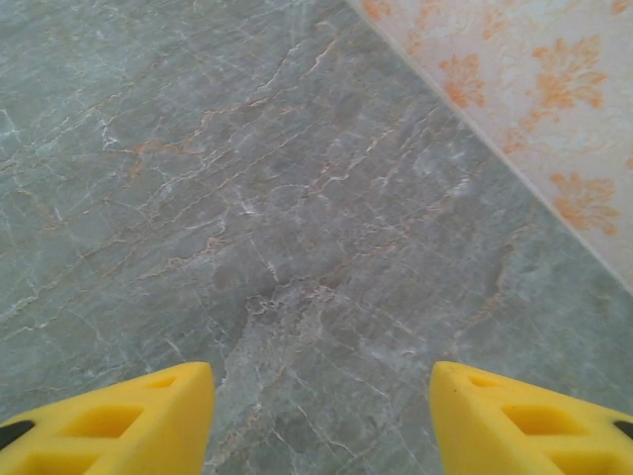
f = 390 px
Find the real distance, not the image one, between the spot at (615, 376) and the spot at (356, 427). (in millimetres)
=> The 3D distance between the spot at (615, 376) and the spot at (356, 427) comes to 140 millimeters.
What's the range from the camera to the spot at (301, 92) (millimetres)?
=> From where the picture was taken, the spot at (301, 92) is about 278 millimeters away.
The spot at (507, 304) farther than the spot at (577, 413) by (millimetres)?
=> The camera's distance to the spot at (507, 304) is greater than its distance to the spot at (577, 413) by 149 millimeters.
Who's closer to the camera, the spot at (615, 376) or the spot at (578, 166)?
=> Between the spot at (615, 376) and the spot at (578, 166), the one closer to the camera is the spot at (615, 376).
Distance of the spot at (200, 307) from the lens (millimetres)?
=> From the lens, the spot at (200, 307) is about 199 millimeters away.
